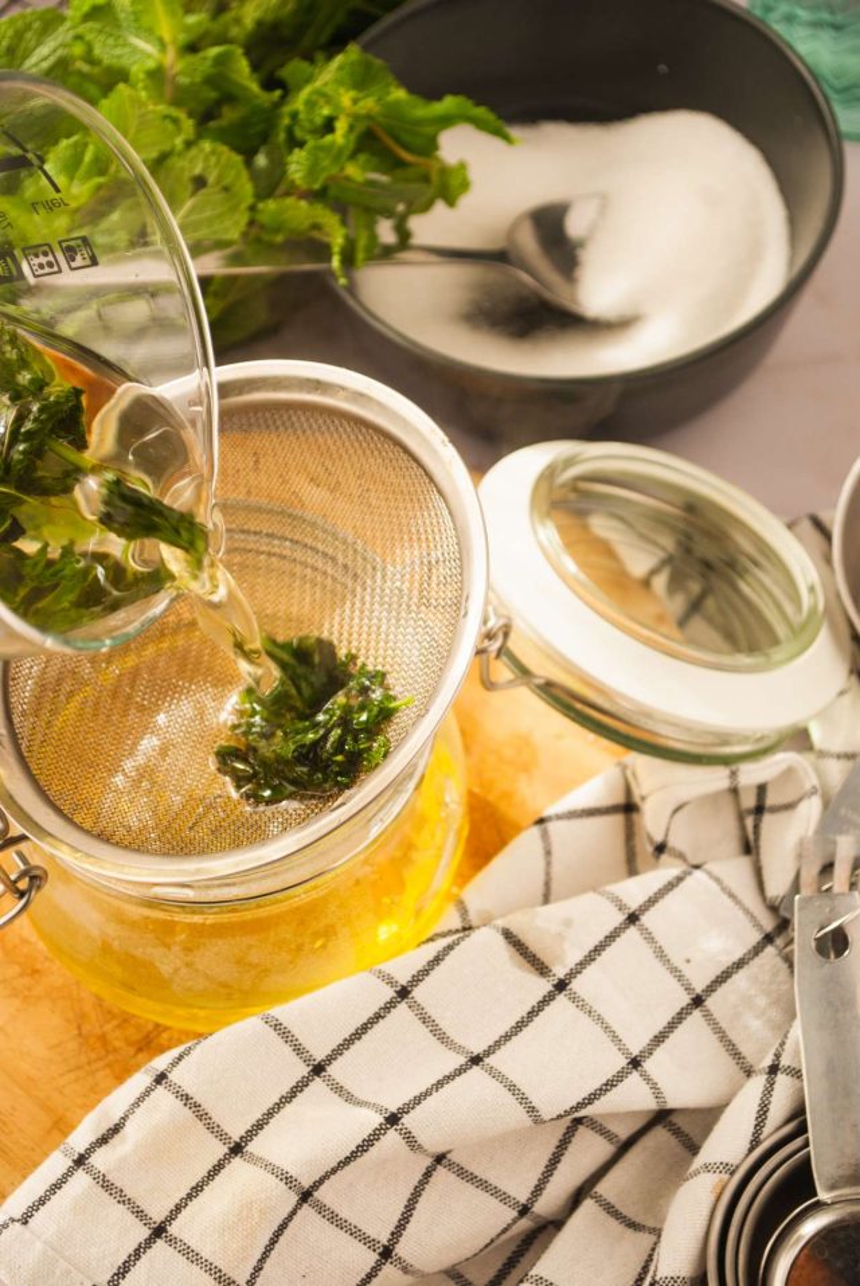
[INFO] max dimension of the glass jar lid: 102 millimeters
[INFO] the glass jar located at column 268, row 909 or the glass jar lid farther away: the glass jar lid
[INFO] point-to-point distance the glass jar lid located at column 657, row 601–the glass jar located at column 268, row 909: 141 millimeters
